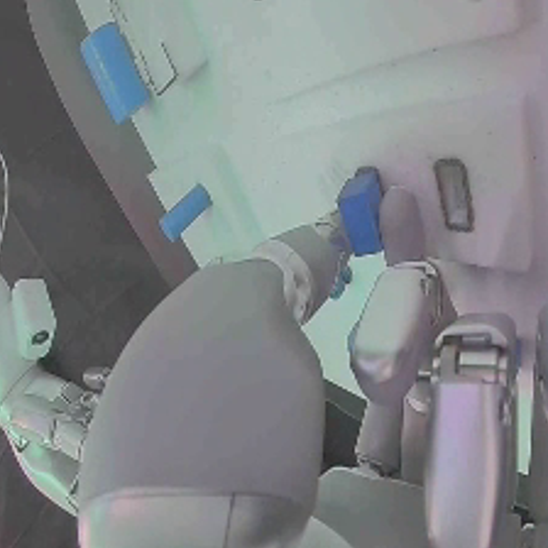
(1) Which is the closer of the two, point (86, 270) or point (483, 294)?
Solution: Point (483, 294).
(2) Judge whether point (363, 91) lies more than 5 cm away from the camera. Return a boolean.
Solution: True
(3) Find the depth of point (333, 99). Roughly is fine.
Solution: 13 cm.
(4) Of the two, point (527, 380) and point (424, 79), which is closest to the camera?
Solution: Point (424, 79).
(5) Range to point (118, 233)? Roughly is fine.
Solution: 109 cm.
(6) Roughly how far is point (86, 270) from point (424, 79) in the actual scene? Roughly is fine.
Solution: 114 cm.
